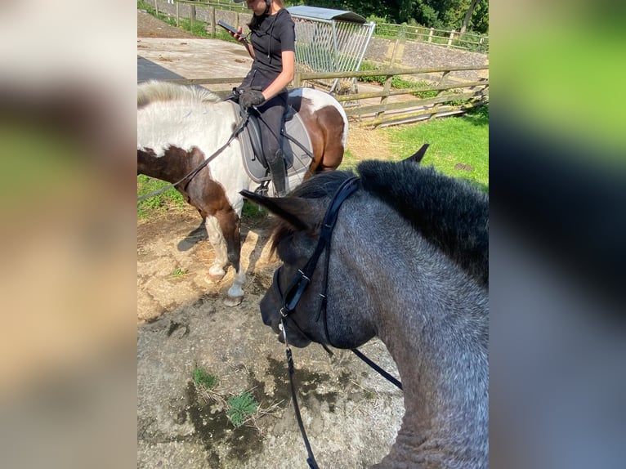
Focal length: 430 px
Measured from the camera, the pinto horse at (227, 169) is 3.11 m away.
